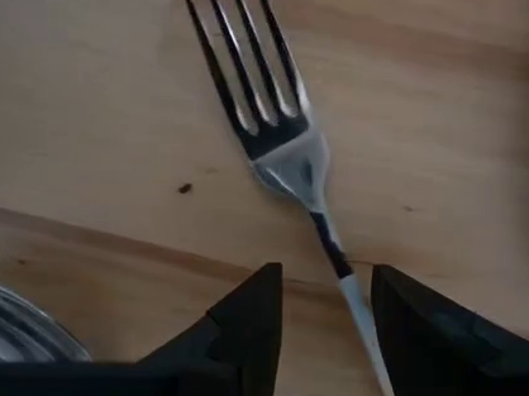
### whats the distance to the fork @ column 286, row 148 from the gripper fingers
The fingertips are 3.8 centimetres from the fork @ column 286, row 148.

